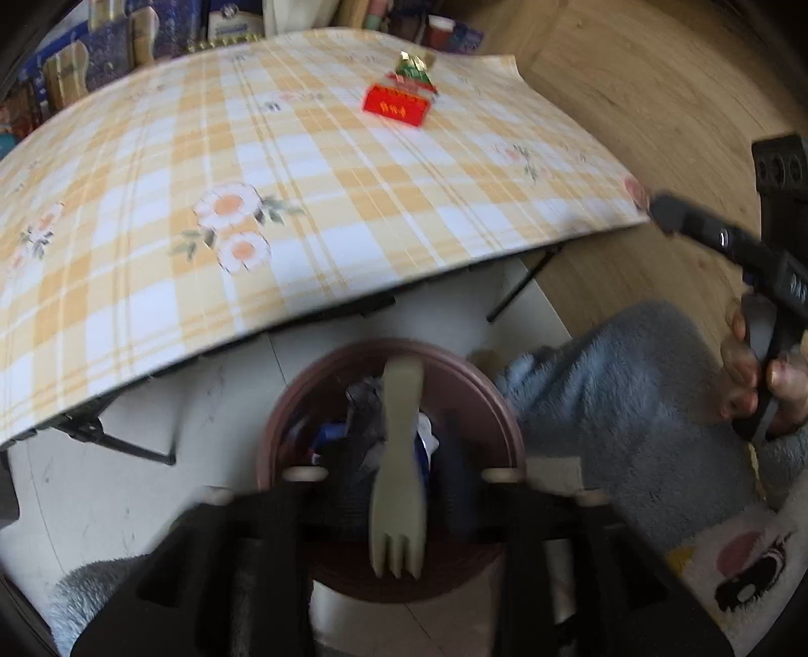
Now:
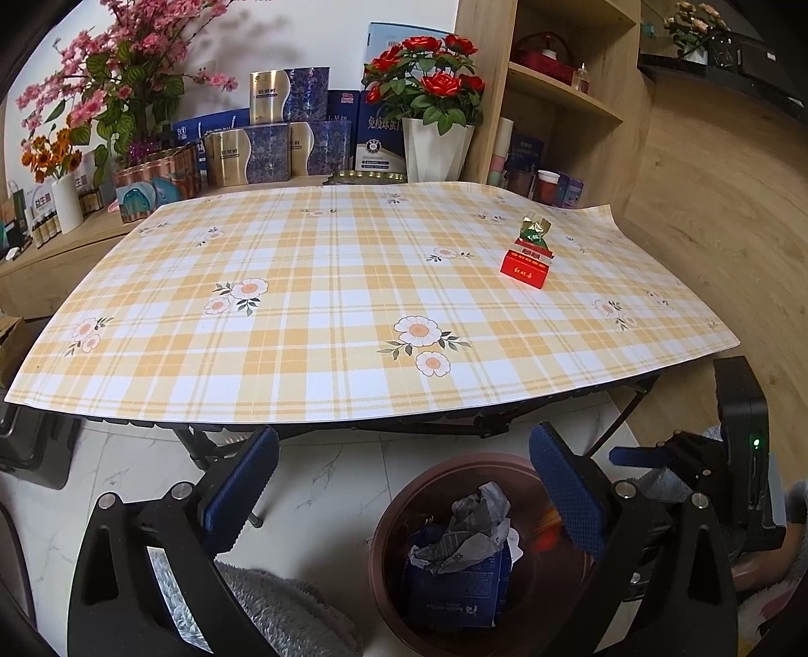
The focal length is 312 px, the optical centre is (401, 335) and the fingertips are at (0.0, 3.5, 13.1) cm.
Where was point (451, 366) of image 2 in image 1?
[271, 250]
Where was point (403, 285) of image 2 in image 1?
[218, 147]
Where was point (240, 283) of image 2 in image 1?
[39, 220]
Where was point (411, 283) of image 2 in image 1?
[230, 141]
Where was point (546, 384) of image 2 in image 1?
[426, 257]
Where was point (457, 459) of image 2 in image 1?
[343, 349]
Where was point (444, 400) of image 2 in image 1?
[257, 310]
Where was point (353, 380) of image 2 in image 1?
[135, 310]
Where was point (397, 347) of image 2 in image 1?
[194, 239]
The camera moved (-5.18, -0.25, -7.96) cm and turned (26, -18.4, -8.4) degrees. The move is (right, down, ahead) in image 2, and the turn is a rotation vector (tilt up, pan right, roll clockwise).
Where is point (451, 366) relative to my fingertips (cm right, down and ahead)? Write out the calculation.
Same point in image 1: (271, 250)
Lens distortion: too large to triangulate
Depth by eye ≈ 23.6 cm
Right of the camera = (x − centre x) × depth / focal length = (451 − 401) × 23.6 / 312 = 3.8 cm
Down from the camera = (y − centre y) × depth / focal length = (366 − 335) × 23.6 / 312 = 2.3 cm
Offset = (right, down, depth) − fingertips = (3.8, 2.3, 23.6) − (0.0, 3.5, 13.1) = (3.8, -1.2, 10.5) cm
Between the fingers? no
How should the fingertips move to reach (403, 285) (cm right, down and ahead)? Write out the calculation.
Same point in image 1: (218, 147)
Lens distortion: too large to triangulate
Depth by eye ≈ 31.5 cm
Right of the camera = (x − centre x) × depth / focal length = (403 − 401) × 31.5 / 312 = 0.2 cm
Down from the camera = (y − centre y) × depth / focal length = (285 − 335) × 31.5 / 312 = -5.0 cm
Offset = (right, down, depth) − fingertips = (0.2, -5.0, 31.5) − (0.0, 3.5, 13.1) = (0.2, -8.5, 18.4) cm
Between the fingers? no
